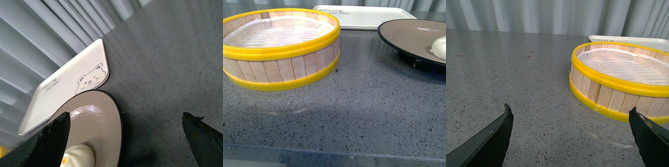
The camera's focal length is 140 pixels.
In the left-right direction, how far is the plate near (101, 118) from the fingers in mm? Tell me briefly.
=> That's 26 mm to the left.
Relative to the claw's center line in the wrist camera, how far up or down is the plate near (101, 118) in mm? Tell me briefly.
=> That's 104 mm down, gripper frame.
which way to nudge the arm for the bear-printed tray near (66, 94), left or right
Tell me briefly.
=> The bear-printed tray near (66, 94)? left.
